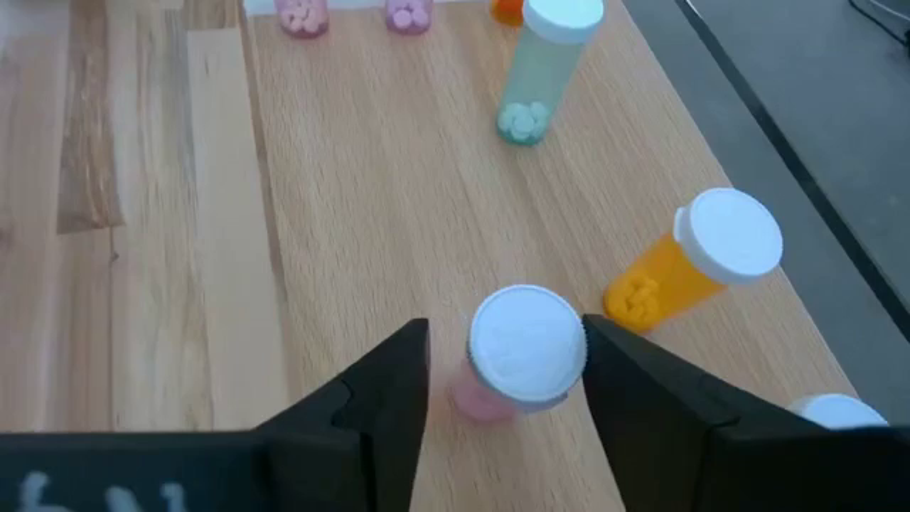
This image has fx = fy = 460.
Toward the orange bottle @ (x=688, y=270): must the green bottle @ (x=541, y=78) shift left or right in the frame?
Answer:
right
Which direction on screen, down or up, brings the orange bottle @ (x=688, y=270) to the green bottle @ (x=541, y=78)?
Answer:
up
